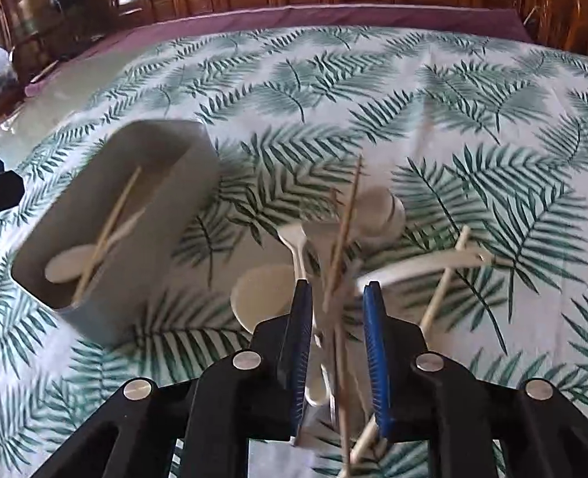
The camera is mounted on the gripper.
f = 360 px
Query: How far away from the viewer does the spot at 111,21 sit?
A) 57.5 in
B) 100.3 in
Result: A
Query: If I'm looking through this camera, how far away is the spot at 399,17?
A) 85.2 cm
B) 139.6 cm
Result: A
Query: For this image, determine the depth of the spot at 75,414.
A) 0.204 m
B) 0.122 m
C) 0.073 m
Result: A
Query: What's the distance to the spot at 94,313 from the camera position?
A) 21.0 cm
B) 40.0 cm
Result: A
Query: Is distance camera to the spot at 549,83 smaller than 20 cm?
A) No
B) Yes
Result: A
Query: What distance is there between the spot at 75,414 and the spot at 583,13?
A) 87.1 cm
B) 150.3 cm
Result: A
